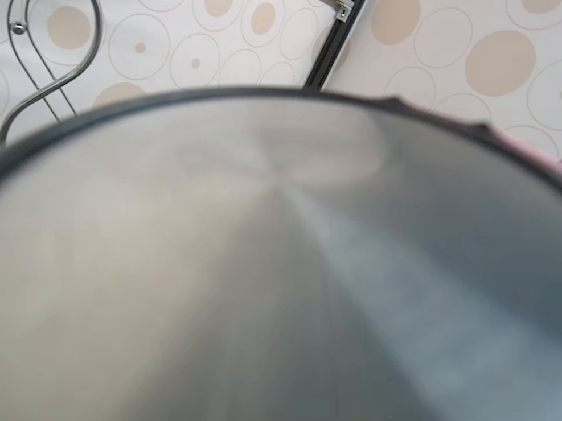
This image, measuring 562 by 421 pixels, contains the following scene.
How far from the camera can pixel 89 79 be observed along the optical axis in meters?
0.562

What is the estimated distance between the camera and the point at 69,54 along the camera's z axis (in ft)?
1.712

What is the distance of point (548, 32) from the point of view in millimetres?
618

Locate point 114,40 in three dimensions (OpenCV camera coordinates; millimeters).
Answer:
(-258, -248, 553)

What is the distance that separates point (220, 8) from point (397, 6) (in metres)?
0.374

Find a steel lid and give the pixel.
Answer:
(272,308)

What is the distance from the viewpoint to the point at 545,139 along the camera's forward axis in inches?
25.12

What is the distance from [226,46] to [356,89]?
31.0cm

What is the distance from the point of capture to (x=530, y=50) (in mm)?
636

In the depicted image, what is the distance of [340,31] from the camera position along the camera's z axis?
0.831m

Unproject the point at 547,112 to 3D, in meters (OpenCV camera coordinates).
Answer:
(0.422, -0.150, 0.631)

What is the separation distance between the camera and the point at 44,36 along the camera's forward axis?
0.486 m

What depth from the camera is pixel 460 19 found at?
0.697 meters

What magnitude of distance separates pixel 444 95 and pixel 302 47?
30.4cm
